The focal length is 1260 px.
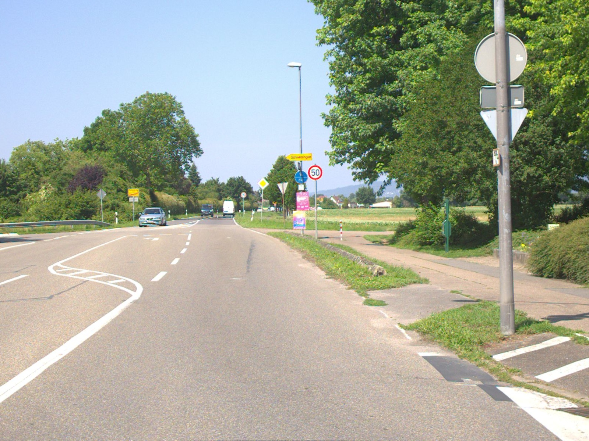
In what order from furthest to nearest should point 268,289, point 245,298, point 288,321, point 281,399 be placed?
point 268,289
point 245,298
point 288,321
point 281,399

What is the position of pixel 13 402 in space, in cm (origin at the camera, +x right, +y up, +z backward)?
(-217, -140, -968)

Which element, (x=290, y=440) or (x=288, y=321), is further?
(x=288, y=321)

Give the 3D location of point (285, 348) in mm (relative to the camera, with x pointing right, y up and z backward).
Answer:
(-94, -1368, -13524)

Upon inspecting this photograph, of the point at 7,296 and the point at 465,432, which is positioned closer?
the point at 465,432

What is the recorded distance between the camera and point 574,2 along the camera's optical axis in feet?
126

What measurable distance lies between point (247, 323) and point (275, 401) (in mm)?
6201

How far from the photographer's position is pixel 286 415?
9253mm

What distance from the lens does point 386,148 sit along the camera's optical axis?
52.9m

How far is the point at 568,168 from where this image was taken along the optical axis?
47088mm

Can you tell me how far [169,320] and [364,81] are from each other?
37.0 metres

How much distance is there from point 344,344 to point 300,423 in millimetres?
5216

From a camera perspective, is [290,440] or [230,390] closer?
[290,440]

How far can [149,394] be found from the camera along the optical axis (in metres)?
10.1

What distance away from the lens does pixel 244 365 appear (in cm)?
1213

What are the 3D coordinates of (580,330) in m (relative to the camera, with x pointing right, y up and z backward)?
(3.24, -1.25, -14.35)

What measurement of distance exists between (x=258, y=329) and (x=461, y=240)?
110 feet

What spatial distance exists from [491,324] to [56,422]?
289 inches

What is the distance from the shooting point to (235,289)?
21.4 metres

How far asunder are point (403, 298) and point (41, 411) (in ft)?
37.1

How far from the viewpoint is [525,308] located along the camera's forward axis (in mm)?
17607

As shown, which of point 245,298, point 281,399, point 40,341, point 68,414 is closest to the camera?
point 68,414

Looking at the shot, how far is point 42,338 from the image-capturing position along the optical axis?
14.1 meters
